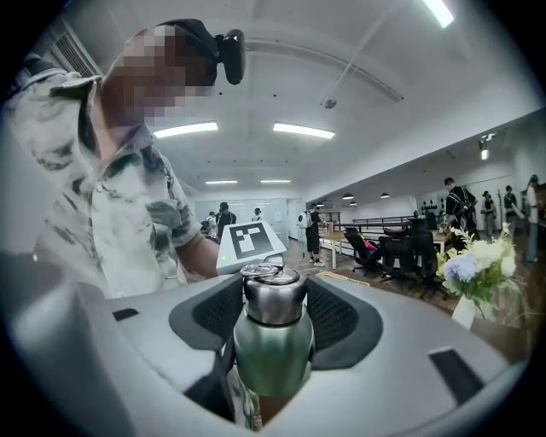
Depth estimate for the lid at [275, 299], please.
It's 85 mm away.
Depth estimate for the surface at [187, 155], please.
It's 3904 mm away.
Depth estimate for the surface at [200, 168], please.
It's 4964 mm away.
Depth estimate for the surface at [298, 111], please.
It's 2554 mm away.
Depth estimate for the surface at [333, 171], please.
It's 4194 mm away.
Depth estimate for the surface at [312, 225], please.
It's 3168 mm away.
